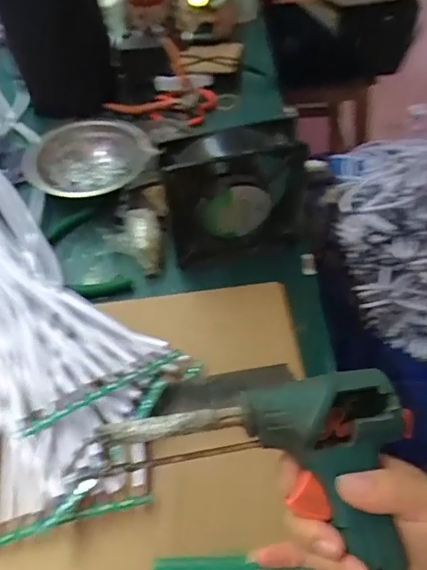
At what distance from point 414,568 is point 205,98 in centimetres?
56.9

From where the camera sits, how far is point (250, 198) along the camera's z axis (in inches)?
16.97

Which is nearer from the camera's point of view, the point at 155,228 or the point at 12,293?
the point at 12,293

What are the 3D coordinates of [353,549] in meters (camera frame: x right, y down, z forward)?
(0.077, 0.146, 0.269)

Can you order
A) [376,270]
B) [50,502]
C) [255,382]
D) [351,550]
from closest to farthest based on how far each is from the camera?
1. [351,550]
2. [50,502]
3. [255,382]
4. [376,270]

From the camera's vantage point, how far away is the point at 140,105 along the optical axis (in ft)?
2.16

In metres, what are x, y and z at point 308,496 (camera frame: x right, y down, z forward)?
(0.054, 0.120, 0.278)

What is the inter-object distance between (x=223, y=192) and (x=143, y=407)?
188mm

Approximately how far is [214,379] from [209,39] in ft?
1.99

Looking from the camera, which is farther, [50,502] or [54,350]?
[54,350]

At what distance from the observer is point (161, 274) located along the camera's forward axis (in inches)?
18.87

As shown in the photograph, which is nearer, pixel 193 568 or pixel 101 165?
pixel 193 568

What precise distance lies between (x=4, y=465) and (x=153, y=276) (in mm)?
214

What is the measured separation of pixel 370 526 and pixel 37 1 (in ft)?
1.97

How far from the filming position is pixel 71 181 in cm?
57.5

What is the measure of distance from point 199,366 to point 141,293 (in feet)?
0.38

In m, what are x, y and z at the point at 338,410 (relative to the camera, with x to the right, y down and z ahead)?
(0.073, 0.074, 0.292)

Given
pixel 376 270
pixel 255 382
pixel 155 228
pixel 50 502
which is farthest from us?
pixel 376 270

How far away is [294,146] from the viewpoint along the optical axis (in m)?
0.40

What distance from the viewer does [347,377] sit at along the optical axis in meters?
0.29

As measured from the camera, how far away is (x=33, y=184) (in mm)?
521

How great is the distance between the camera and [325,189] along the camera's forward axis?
27.00 inches

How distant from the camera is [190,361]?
39.7 cm
